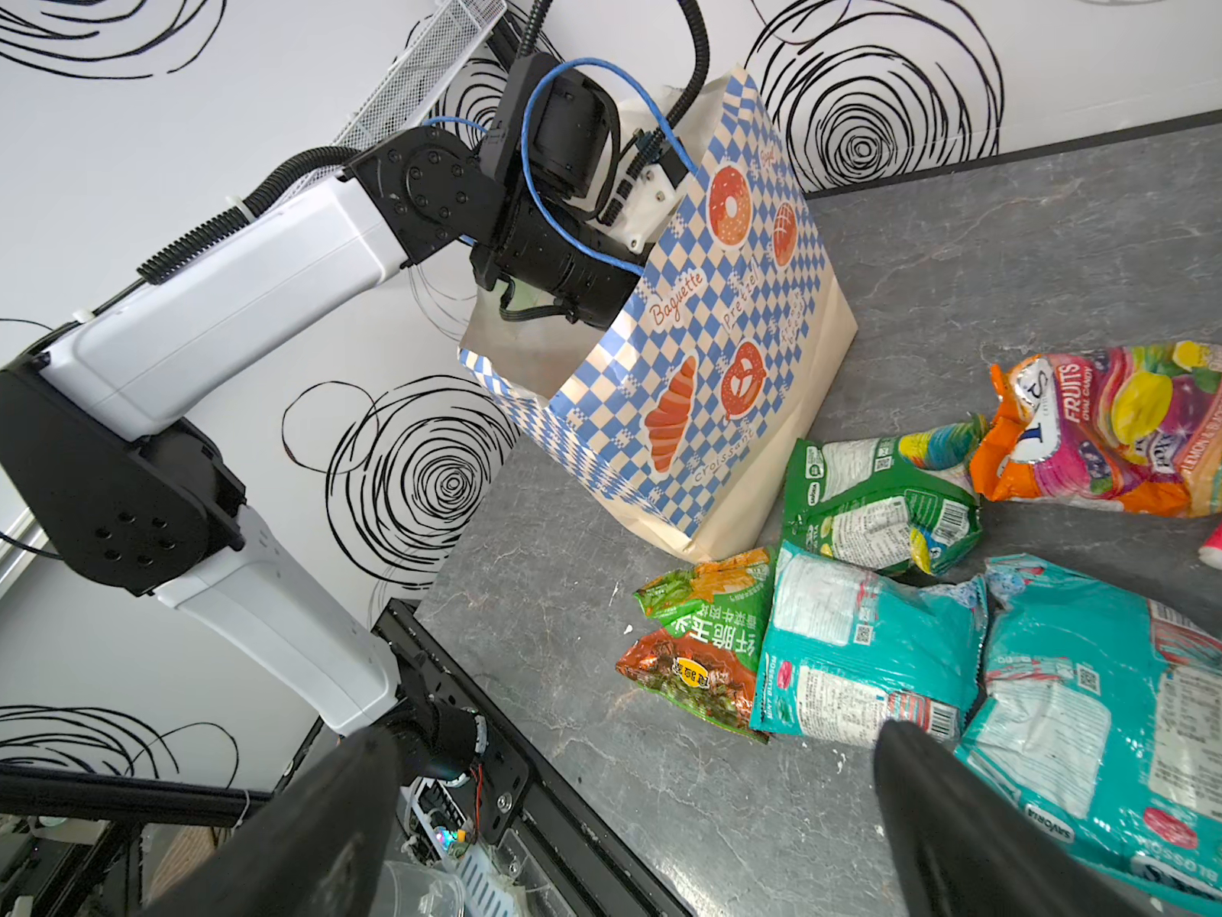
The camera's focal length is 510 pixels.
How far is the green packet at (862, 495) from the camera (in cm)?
39.7
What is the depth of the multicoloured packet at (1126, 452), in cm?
32.5
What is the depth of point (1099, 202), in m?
0.448
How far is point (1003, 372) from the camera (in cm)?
42.4
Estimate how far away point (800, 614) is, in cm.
37.1
